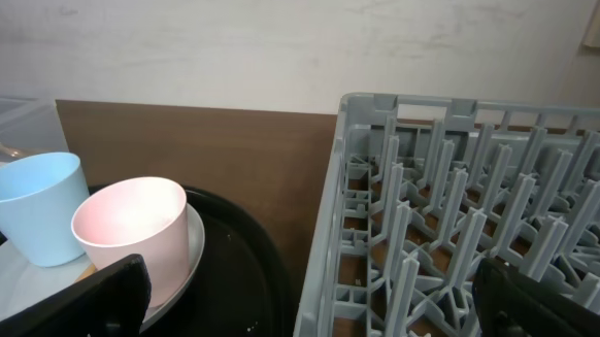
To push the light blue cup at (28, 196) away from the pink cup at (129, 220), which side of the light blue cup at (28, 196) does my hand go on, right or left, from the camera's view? Right
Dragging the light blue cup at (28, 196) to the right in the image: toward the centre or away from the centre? Toward the centre
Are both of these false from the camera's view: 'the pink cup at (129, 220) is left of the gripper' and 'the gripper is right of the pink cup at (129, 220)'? No
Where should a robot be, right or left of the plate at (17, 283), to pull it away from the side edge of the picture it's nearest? Right
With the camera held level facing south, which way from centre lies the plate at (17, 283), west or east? East
